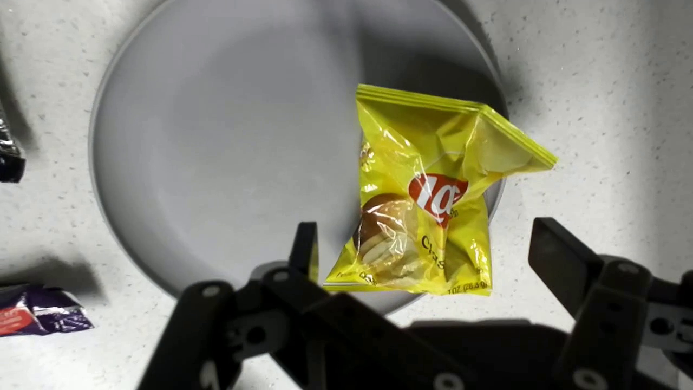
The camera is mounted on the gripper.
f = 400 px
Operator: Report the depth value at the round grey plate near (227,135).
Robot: 0.248 m
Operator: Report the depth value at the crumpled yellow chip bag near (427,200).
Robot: 0.222 m
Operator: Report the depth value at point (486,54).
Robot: 0.233 m
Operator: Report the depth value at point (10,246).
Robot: 0.264 m
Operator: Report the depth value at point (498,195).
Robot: 0.282 m
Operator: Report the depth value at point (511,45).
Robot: 0.250 m
